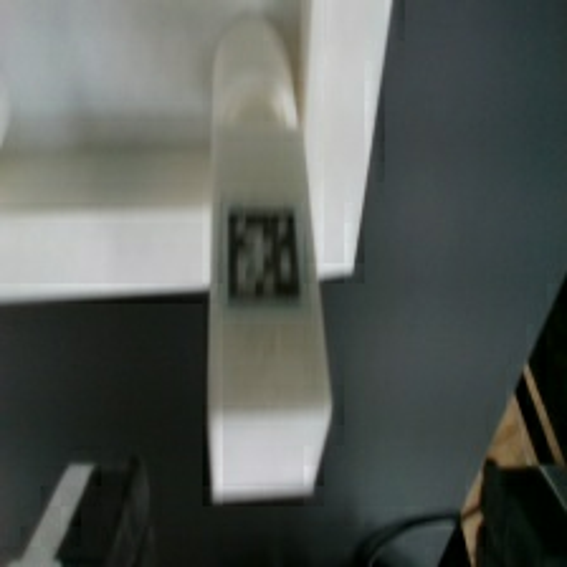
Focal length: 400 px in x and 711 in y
camera depth of the panel @ (x=127, y=153) ... 17 centimetres
nearer the camera, the spot at (x=165, y=494) or the spot at (x=469, y=150) ... the spot at (x=469, y=150)
less depth (the spot at (x=429, y=540) vs the spot at (x=62, y=274)) ... the spot at (x=62, y=274)
